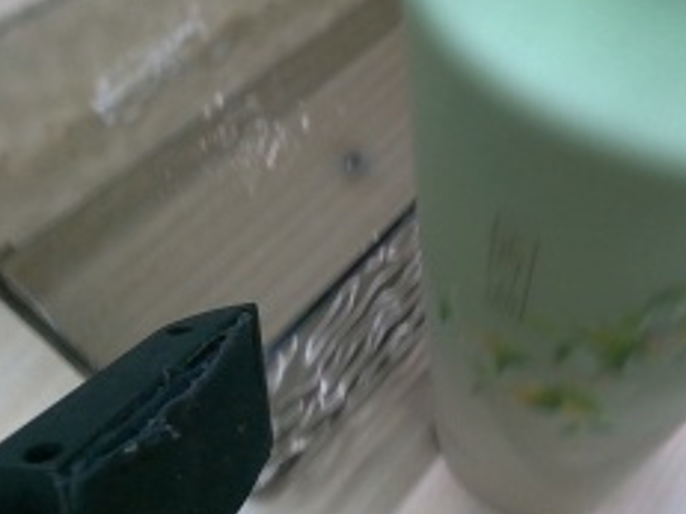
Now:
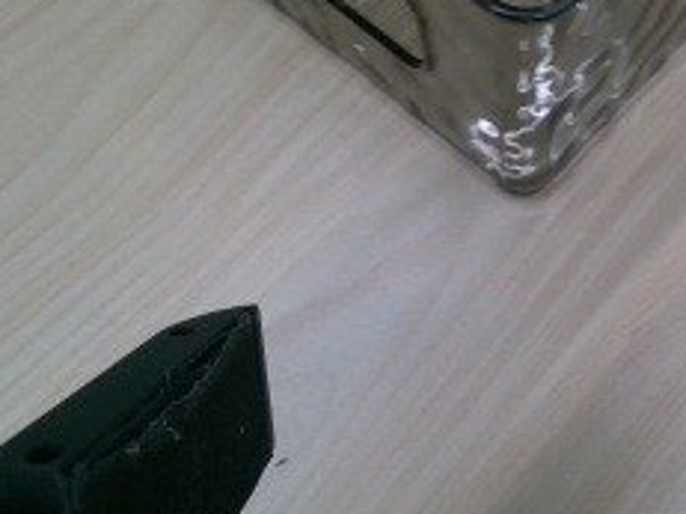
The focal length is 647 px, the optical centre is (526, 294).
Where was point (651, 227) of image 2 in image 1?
out of view
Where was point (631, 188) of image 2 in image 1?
[354, 485]
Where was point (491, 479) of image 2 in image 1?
out of view
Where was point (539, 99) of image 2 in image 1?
hidden
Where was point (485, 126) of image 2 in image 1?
hidden
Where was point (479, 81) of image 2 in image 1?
hidden
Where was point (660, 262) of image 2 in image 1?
out of view
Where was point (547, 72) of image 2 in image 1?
hidden
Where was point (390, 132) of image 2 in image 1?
hidden
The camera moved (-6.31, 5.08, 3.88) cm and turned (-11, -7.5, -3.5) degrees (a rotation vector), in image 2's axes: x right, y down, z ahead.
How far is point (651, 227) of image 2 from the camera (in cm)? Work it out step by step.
Match in image 1: out of view, so can't triangulate
Depth ≈ 19.1 cm
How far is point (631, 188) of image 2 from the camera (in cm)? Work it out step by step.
Match in image 1: (354, 485)
Lens distortion: small
With the camera's turn undone = (354, 485) rotated by (11, 7.5, 3.5) degrees = (440, 345)
Parallax in x = 440 - 631 = -191 px
Pixels from centre = 440 - 526 = -86 px
Depth = (focal length · move right - pixels from centre · move ahead) / parallax = (647 · (-6.31) - (-86) · 3.88) / (-191) = (-4082.57 - (-333.68)) / (-191) = -3748.89 / (-191) = 19.6 cm
